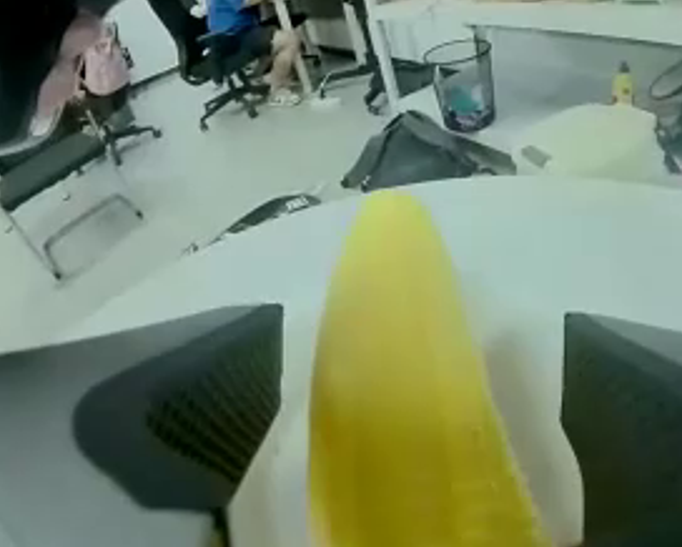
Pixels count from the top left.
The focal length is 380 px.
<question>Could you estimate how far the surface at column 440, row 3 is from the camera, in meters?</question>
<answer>0.920 m.</answer>
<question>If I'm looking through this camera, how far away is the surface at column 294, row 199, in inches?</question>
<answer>50.6 in.</answer>
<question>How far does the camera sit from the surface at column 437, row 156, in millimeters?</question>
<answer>1175 mm.</answer>
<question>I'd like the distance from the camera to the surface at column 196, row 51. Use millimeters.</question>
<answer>2215 mm.</answer>
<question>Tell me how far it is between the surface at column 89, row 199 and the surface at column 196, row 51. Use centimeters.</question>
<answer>118.4 cm.</answer>
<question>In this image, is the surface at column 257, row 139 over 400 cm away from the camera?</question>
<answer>Nope.</answer>
